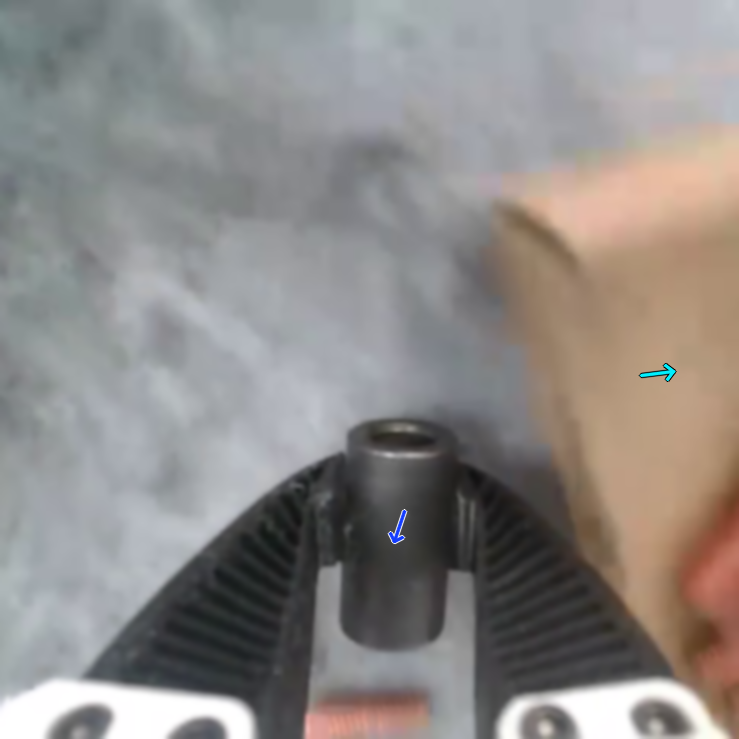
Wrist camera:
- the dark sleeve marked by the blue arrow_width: 2 cm
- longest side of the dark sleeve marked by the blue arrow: 4 cm
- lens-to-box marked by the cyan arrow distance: 14 cm
